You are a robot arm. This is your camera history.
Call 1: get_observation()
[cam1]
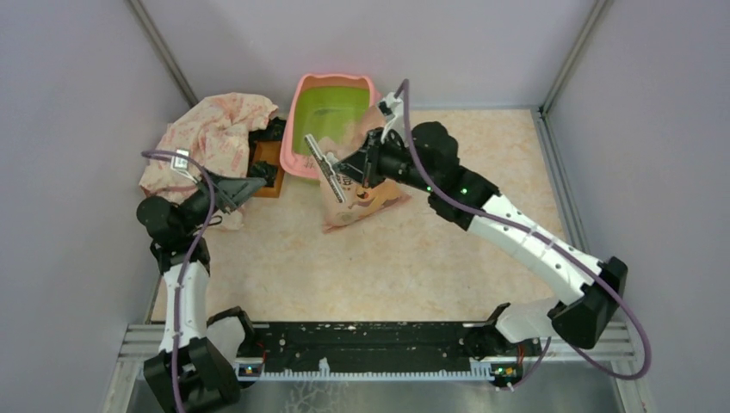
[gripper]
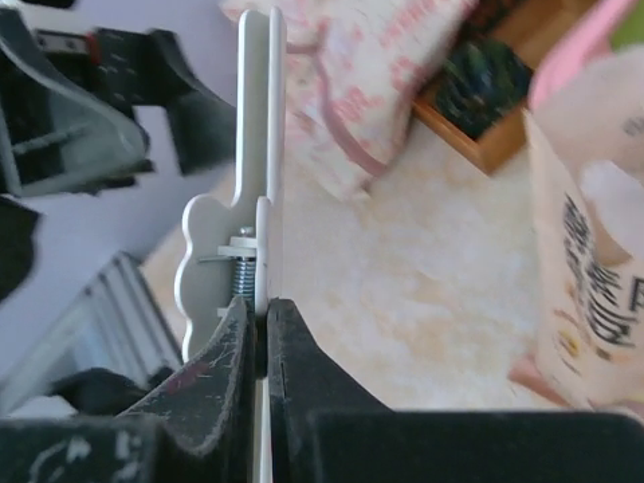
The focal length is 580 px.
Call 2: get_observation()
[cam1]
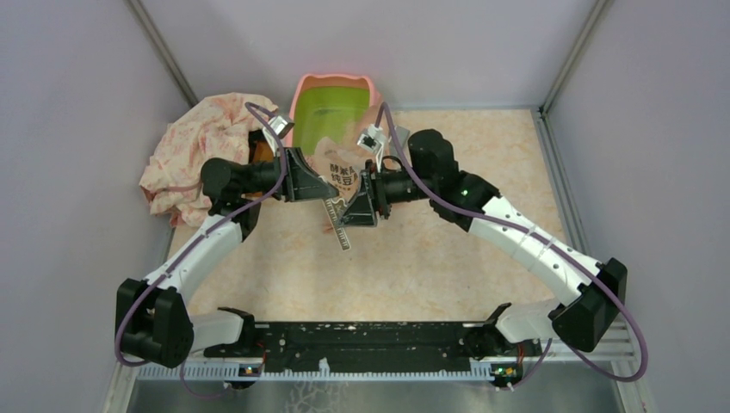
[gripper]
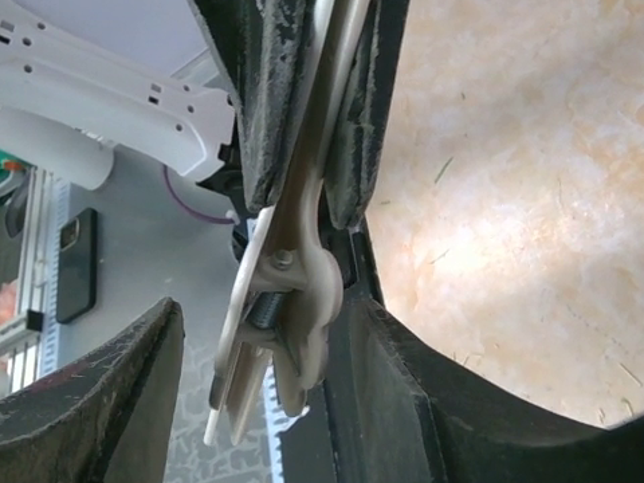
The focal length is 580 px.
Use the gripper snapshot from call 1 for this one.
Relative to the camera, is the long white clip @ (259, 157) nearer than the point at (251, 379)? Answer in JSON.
{"estimate": false}
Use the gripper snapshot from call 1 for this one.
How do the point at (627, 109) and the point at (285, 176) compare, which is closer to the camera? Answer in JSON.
{"estimate": "point at (627, 109)"}
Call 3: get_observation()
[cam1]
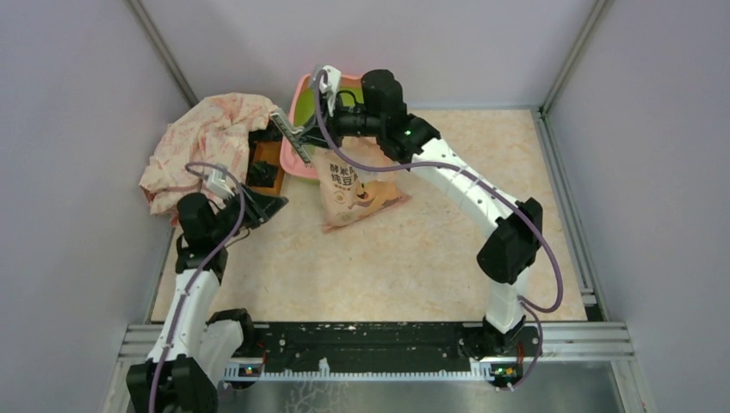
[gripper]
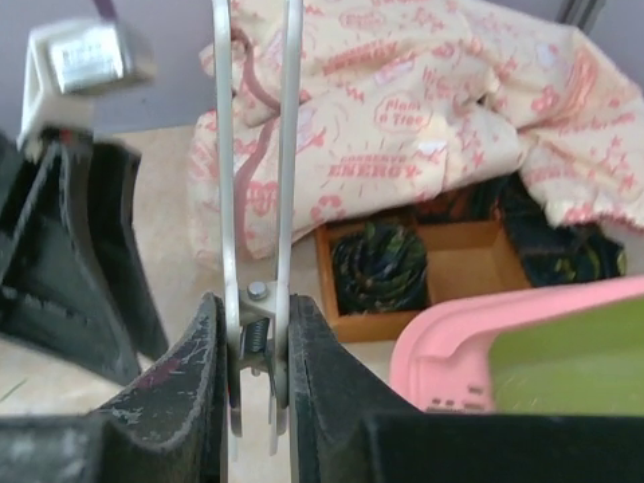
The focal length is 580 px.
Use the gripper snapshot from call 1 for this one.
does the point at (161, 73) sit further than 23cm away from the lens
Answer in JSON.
{"estimate": true}
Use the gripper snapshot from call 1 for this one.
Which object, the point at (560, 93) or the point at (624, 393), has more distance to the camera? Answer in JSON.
{"estimate": "point at (624, 393)"}
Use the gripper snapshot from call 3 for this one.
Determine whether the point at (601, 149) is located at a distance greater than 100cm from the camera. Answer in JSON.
{"estimate": false}
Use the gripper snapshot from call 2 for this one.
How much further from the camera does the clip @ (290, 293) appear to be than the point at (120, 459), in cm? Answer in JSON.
{"estimate_cm": 3.6}
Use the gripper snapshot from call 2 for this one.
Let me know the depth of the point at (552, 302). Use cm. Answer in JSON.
{"estimate_cm": 42.7}
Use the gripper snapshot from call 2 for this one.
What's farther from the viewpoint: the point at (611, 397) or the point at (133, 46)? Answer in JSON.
{"estimate": "point at (133, 46)"}
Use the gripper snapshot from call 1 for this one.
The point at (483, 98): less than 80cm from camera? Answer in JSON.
{"estimate": true}
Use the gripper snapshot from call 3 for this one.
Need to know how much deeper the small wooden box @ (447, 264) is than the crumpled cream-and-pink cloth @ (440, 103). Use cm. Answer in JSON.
{"estimate_cm": 9.4}
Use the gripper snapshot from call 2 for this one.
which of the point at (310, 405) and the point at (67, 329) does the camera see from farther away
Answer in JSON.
{"estimate": "point at (67, 329)"}
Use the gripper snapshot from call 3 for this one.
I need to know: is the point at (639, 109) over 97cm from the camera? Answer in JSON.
{"estimate": false}
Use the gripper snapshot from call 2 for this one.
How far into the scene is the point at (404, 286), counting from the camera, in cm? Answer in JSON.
{"estimate_cm": 49.9}
